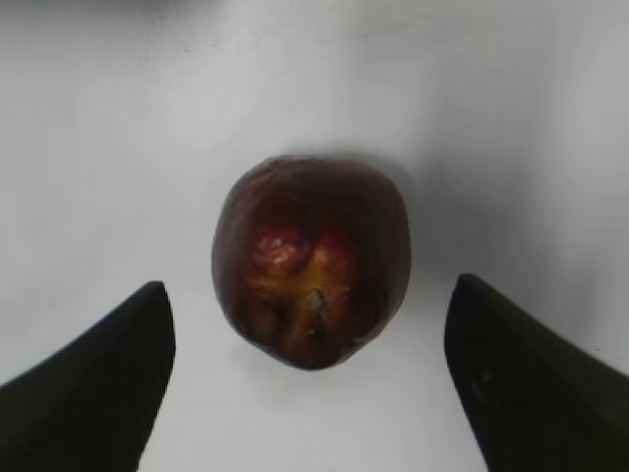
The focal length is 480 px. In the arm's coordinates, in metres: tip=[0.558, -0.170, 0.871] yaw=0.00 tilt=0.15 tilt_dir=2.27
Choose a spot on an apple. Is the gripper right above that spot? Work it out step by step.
Apple: at (311, 248)
Going straight down, the gripper lands at: (313, 308)
Offset right in the image ≈ -0.001 m
Offset up in the image ≈ 0.016 m
Image right, in the arm's axes = (cos(yaw), sin(yaw)) = (cos(0.00), sin(0.00)) = (1.000, 0.000)
Image up, in the arm's axes = (-sin(yaw), cos(yaw)) = (0.000, 1.000)
Move = offset right · image right + offset up · image up = -0.001 · (1.000, 0.000) + 0.016 · (0.000, 1.000) = (-0.001, 0.016) m
Target = tip + move = (0.558, -0.170) + (-0.001, 0.016) = (0.557, -0.154) m
Distance to move = √((-0.001)² + 0.016²) = 0.016 m
Lined up (within 0.02 m)? 0.016 < 0.02, so yes
